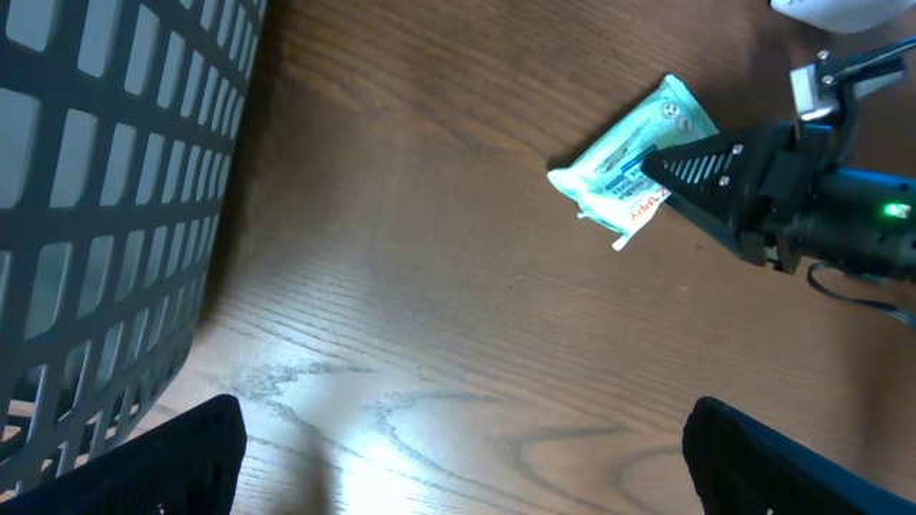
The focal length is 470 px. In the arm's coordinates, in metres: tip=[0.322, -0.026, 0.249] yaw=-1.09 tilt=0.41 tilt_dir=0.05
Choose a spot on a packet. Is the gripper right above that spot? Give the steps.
Packet: pixel (619, 195)
Where the gripper would land: (398, 273)
Offset right in the image ≈ 0.160 m
Offset up in the image ≈ 0.060 m
Image right, in the arm's axes = (cos(yaw), sin(yaw)) = (cos(-1.09), sin(-1.09)) = (0.462, -0.887)
Image up, in the arm's axes = (-sin(yaw), cos(yaw)) = (0.887, 0.462)
Move = offset right * image right + offset up * image up = 0.160 * (0.462, -0.887) + 0.060 * (0.887, 0.462) = (0.127, -0.114) m
Target = tip + move = (0.322, -0.026) + (0.127, -0.114) = (0.449, -0.140) m
Length of the move = sqrt(0.127^2 + (-0.114)^2) = 0.171 m
Lined up (within 0.02 m)? 0.171 >= 0.02, so no
